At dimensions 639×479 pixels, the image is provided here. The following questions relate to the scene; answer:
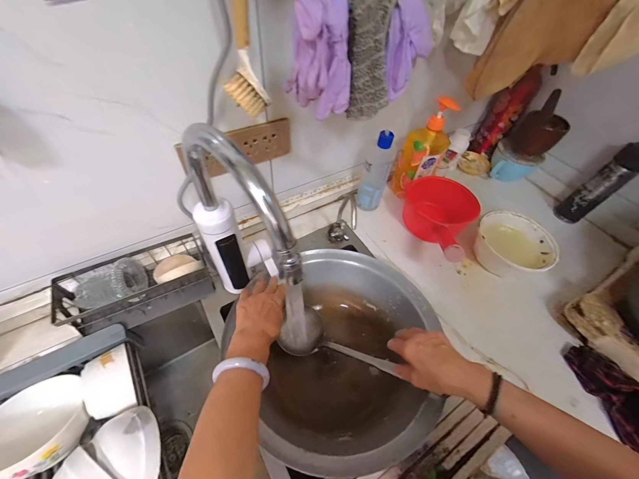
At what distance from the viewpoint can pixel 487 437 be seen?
1.453 feet

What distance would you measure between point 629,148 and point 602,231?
0.789 ft

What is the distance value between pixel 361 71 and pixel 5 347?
0.730 m

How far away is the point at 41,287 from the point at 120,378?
0.217 metres

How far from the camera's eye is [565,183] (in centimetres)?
80.8

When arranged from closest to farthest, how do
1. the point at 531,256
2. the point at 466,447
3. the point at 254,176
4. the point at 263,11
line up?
the point at 254,176, the point at 263,11, the point at 466,447, the point at 531,256

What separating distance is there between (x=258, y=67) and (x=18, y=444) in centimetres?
66.0

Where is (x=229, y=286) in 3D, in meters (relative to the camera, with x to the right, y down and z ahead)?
(-0.181, 0.094, 0.546)

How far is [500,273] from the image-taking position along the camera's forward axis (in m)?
0.625

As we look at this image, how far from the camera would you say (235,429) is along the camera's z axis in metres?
0.278

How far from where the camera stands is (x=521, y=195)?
83.4cm

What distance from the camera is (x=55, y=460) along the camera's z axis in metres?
0.387

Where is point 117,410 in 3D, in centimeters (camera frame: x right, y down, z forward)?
(-32.1, 27.3, 43.3)

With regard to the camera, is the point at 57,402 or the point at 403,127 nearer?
the point at 57,402

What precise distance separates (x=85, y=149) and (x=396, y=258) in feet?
1.940

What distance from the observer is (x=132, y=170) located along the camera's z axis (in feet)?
1.355

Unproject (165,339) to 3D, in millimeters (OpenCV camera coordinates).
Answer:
(-347, 226, 614)

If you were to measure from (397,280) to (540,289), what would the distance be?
335 mm

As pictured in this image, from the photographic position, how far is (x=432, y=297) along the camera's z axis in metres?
0.609

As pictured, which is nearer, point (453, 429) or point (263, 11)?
point (263, 11)

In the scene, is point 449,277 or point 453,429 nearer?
point 453,429

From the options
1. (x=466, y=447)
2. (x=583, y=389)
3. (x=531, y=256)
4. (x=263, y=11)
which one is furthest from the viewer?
(x=531, y=256)

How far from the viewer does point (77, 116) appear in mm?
337
